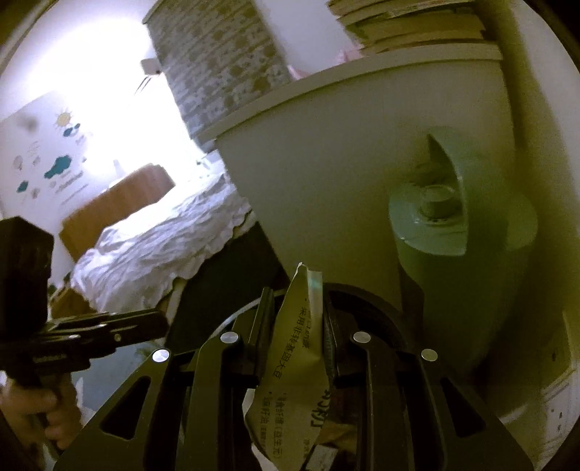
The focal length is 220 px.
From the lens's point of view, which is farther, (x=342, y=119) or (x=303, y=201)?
(x=303, y=201)

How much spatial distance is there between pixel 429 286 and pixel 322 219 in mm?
294

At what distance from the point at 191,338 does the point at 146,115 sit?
2752 mm

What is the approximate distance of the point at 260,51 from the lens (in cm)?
121.2

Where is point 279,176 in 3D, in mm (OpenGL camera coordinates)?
(-23, 130, -436)

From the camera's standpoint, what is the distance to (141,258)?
67.6cm

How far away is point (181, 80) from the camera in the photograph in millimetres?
1569

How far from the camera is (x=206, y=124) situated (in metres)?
1.793

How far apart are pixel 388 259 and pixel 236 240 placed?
0.566 metres

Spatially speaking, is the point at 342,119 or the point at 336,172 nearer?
the point at 342,119

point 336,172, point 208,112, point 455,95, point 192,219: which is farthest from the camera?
point 208,112

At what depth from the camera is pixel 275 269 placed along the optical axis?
96.8 cm

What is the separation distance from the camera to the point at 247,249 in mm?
858

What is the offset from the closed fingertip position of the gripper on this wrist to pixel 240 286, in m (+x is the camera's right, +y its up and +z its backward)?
(-0.188, -0.128, -0.673)

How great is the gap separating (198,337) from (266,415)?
0.656 m

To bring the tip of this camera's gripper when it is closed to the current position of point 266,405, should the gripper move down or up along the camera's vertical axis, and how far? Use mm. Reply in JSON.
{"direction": "down", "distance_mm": 31}

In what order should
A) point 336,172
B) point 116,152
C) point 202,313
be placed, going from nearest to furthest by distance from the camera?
point 336,172 → point 202,313 → point 116,152

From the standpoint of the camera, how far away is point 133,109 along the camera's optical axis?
6.519ft

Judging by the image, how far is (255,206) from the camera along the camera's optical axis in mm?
519

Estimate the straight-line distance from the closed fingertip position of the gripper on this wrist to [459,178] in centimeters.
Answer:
15.3

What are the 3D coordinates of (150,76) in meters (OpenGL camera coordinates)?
(-1.506, 1.775, -1.550)

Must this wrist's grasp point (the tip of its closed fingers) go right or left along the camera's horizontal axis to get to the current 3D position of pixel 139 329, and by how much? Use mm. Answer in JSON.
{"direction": "left", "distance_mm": 107}

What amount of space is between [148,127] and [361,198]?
2.909m

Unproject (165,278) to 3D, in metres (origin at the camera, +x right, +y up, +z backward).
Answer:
(-0.399, -0.115, -0.627)

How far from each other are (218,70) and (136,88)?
4.075ft

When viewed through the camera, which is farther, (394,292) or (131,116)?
(131,116)

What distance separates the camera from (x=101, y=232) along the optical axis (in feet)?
5.760
